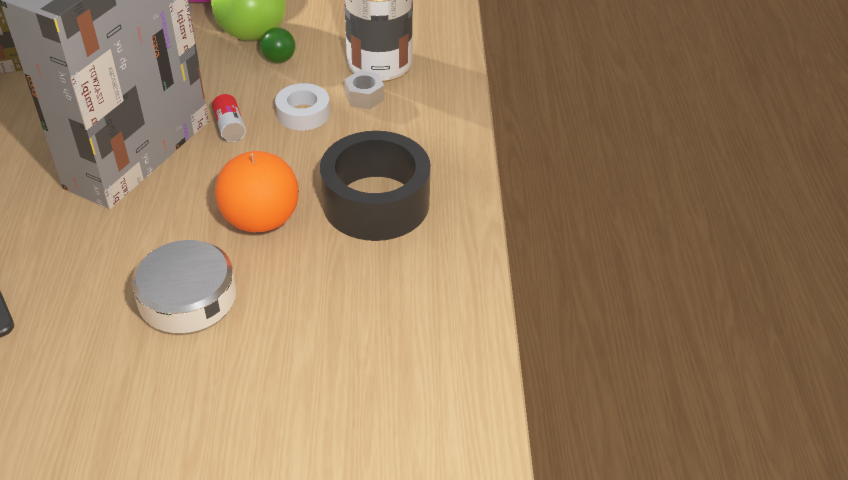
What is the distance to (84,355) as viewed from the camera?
800 millimetres

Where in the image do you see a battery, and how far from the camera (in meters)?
(228, 118), 0.982 meters

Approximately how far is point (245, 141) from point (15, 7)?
0.273 m

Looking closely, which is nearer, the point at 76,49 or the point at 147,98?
the point at 76,49

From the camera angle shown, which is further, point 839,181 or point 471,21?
point 839,181

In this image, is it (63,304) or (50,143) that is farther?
(50,143)

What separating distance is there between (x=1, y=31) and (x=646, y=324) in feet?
3.740

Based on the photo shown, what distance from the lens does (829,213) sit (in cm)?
190.7

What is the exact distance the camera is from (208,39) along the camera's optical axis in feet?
3.694

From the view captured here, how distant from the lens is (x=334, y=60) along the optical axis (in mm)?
1101

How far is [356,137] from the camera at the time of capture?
931 millimetres

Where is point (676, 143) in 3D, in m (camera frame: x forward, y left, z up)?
(2.050, -0.540, 0.206)

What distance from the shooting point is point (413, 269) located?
2.872ft

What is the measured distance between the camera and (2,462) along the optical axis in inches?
28.65

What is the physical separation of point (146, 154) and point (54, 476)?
343mm

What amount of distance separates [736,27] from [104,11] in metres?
1.898

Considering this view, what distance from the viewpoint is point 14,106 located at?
3.381 feet

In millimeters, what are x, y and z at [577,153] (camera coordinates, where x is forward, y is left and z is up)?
(2020, -323, 182)
